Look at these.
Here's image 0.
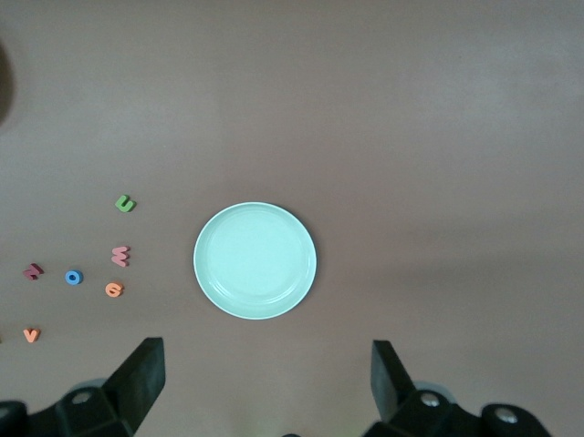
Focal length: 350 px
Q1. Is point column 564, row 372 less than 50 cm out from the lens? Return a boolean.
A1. false

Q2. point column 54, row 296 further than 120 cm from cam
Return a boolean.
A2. false

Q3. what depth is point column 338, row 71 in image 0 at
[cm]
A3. 54.1

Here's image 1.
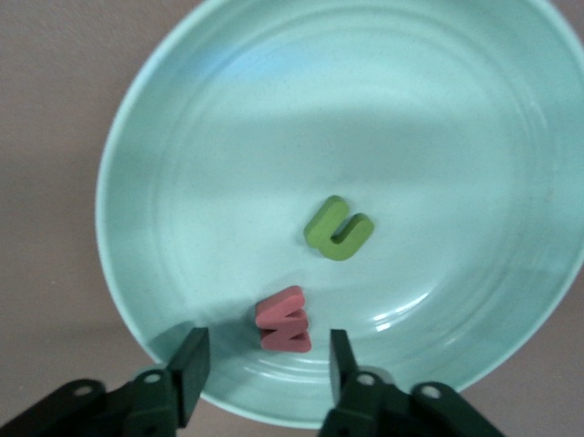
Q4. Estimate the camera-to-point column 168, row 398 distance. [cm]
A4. 10.7

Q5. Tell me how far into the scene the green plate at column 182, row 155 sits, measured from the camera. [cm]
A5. 13.2

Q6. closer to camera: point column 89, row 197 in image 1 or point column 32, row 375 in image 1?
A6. point column 89, row 197 in image 1

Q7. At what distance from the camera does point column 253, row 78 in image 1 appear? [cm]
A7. 12.7

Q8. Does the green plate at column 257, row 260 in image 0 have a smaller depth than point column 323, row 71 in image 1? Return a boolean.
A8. false

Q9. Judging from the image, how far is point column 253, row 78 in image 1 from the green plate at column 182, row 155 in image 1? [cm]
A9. 3.8

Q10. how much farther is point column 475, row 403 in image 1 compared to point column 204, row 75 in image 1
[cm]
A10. 9.7

